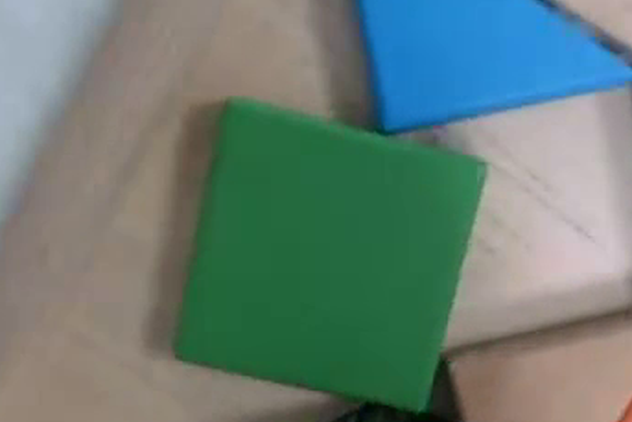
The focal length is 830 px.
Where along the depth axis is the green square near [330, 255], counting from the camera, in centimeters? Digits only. 11.6
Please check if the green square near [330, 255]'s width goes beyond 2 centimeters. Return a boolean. true
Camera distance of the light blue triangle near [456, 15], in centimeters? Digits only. 11.3
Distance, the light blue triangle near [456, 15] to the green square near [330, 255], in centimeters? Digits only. 3.7
